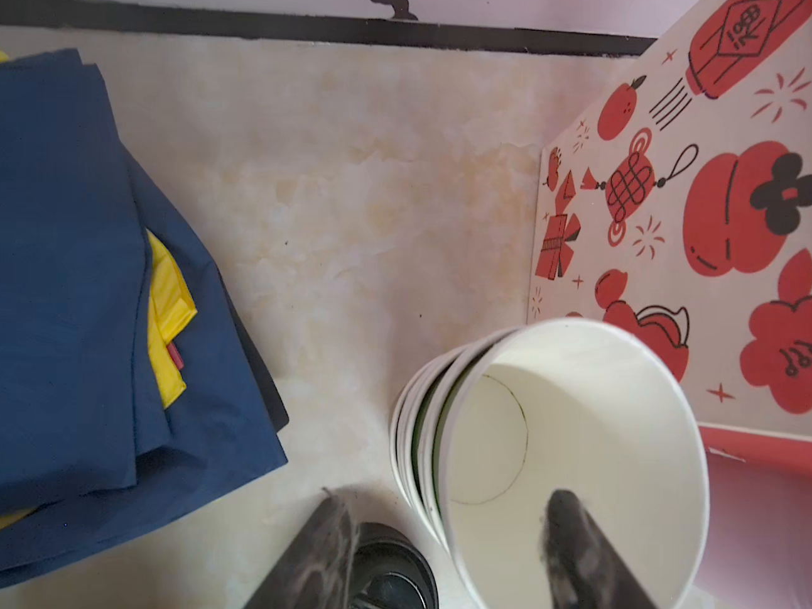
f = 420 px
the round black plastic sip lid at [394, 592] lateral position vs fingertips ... Left: 28 mm
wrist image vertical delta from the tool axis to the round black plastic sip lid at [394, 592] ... Down: 175 mm
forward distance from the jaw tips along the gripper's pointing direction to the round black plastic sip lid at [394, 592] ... 83 mm
